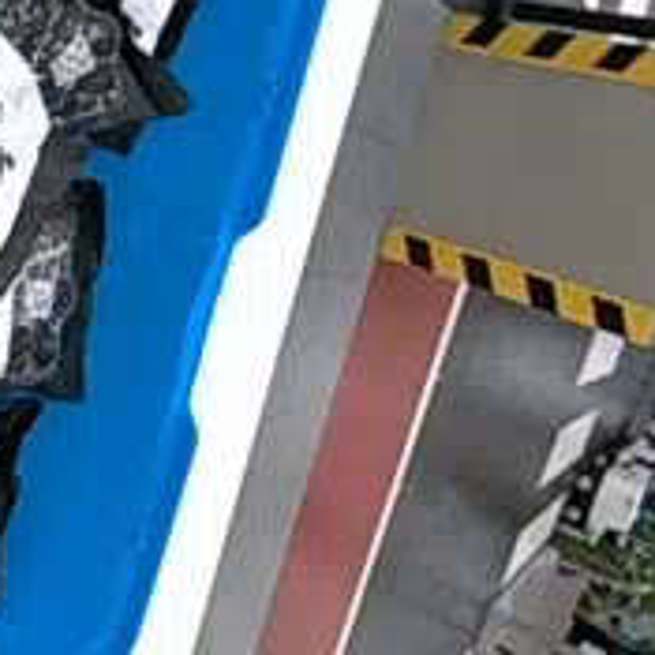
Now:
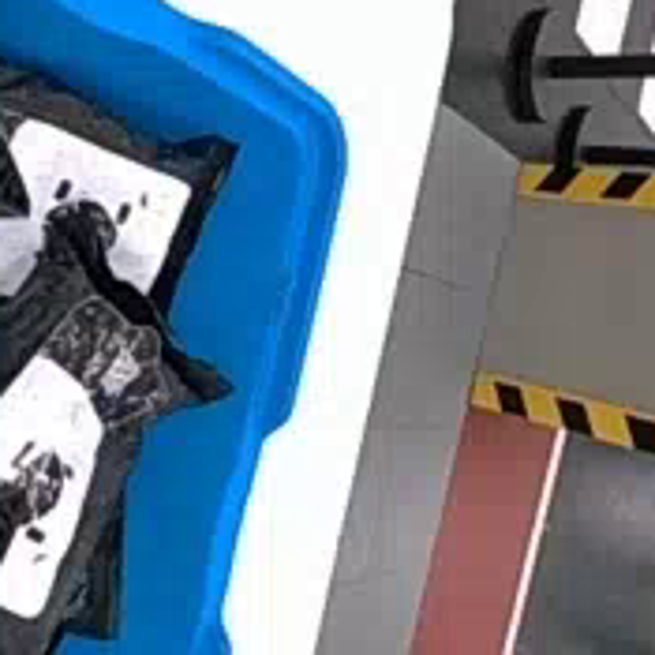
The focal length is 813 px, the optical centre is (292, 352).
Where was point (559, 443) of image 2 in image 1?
[459, 298]
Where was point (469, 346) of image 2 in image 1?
[384, 198]
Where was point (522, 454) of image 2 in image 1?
[423, 307]
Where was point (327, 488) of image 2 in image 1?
[270, 306]
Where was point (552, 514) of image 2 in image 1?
[445, 366]
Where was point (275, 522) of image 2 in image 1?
[223, 332]
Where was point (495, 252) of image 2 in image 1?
[416, 104]
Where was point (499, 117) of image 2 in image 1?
out of view
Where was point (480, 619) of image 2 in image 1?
[372, 459]
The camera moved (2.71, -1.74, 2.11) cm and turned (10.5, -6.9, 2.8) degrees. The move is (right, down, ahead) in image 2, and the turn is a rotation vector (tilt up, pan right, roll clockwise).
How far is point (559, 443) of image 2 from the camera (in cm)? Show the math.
Same point in image 1: (459, 298)
Lens distortion: small
Without the rotation = (459, 298) rotated by (-10.5, 6.9, -2.8) degrees = (566, 437)
Disparity in x = 566 − 559 = 7 px, too small to triangulate
Estimated depth ≈ 315.8 cm
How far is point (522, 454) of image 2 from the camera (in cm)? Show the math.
Same point in image 1: (423, 307)
Lens distortion: small
Without the rotation = (423, 307) rotated by (-10.5, 6.9, -2.8) degrees = (529, 448)
Disparity in x = 529 − 522 = 7 px, too small to triangulate
Estimated depth ≈ 292.4 cm
